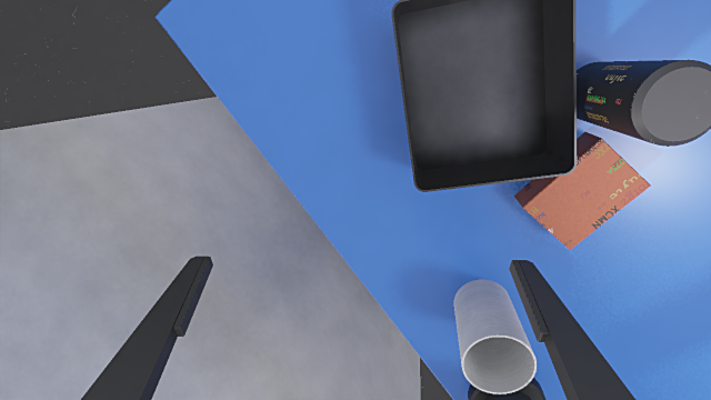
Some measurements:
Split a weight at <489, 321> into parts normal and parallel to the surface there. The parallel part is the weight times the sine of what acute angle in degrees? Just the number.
89
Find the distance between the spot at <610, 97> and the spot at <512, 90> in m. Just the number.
0.107
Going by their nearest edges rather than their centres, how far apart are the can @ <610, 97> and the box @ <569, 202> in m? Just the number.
0.010
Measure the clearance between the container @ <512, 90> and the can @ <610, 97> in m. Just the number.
0.013
